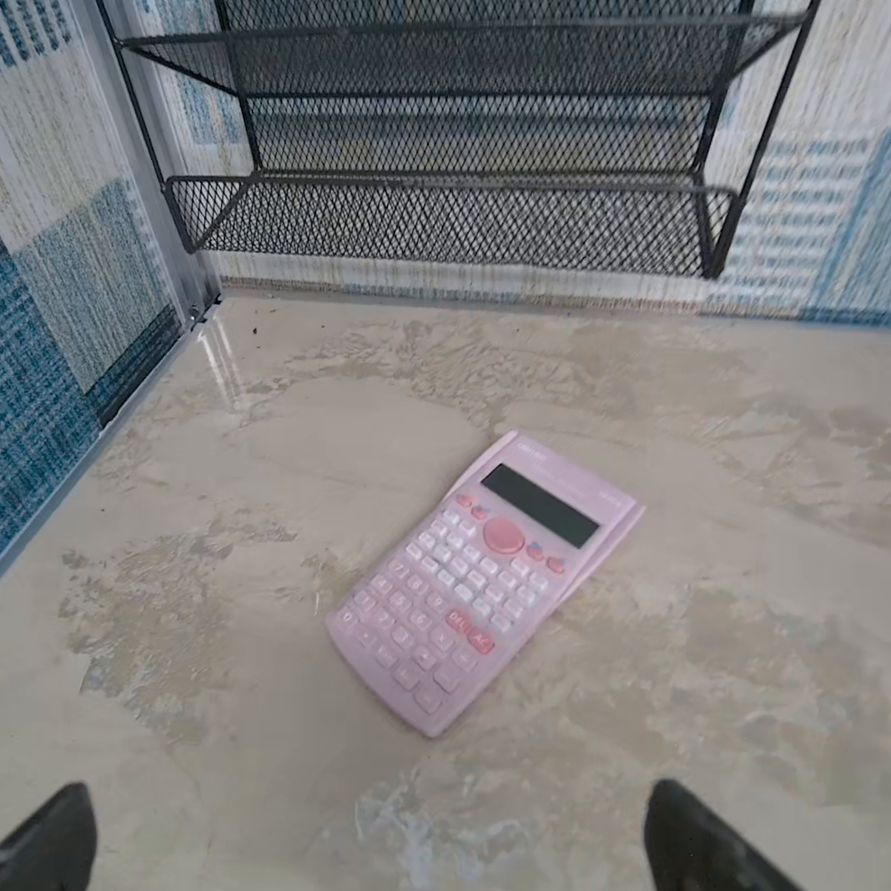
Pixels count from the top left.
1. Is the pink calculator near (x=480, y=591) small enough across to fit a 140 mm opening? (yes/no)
yes
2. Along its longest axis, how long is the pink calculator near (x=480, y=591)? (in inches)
about 6 in
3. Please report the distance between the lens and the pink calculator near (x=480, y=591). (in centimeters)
about 26 cm
